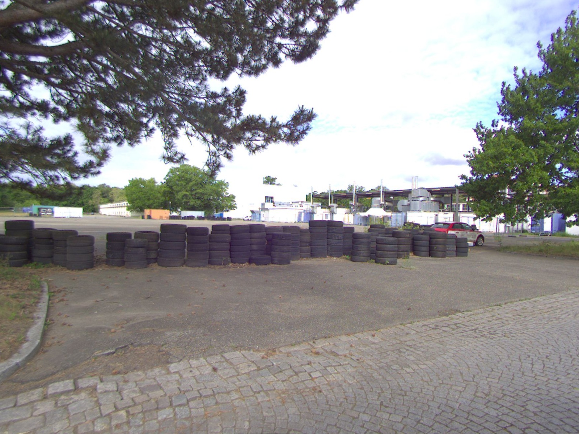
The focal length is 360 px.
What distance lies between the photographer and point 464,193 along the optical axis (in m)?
19.6

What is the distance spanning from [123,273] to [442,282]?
7.38 meters

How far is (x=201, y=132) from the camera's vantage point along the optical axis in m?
6.44

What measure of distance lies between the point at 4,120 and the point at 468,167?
21178 millimetres

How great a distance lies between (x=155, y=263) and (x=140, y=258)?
63 cm

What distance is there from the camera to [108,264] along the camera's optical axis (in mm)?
9206

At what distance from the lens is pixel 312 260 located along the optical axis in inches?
445

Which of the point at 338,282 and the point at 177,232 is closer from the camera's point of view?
the point at 338,282

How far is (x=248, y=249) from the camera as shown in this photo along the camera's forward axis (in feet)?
36.6

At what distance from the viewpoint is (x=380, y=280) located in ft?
27.3

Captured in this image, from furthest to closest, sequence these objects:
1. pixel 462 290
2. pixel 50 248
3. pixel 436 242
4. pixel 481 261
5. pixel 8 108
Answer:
pixel 436 242, pixel 481 261, pixel 50 248, pixel 462 290, pixel 8 108

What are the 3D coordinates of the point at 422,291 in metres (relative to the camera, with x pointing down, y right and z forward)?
(1.46, 2.69, 7.40)

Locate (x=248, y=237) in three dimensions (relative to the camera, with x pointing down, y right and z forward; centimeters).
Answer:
(64, -131, 1130)

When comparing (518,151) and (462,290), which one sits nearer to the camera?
(462,290)

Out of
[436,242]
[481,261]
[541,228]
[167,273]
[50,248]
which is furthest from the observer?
[541,228]

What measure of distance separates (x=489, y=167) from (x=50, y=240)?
60.2 feet

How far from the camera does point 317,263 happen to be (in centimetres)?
1085

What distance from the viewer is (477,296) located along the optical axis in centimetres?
711

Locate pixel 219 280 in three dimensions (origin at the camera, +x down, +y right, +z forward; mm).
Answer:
(1337, -1558, 7788)

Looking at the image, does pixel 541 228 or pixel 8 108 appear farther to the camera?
pixel 541 228

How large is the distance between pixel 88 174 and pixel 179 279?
589cm

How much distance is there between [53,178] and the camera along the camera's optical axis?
33.8ft

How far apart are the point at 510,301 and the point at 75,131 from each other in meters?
8.26
